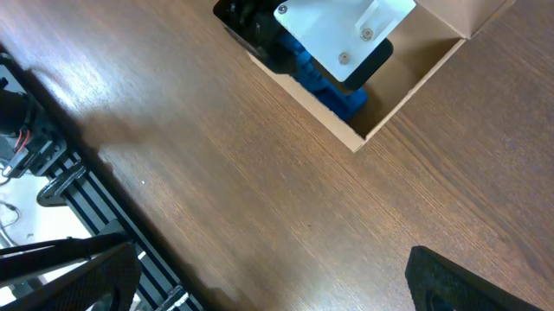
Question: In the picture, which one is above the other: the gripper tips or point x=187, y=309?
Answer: In the picture, the gripper tips are above point x=187, y=309.

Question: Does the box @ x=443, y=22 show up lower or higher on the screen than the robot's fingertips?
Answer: In the photo, the box @ x=443, y=22 appears higher than the robot's fingertips.

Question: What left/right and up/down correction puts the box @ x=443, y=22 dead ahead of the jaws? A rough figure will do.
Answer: Translate 16 cm to the right and 8 cm up.

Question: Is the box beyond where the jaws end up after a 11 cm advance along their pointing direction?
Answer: yep

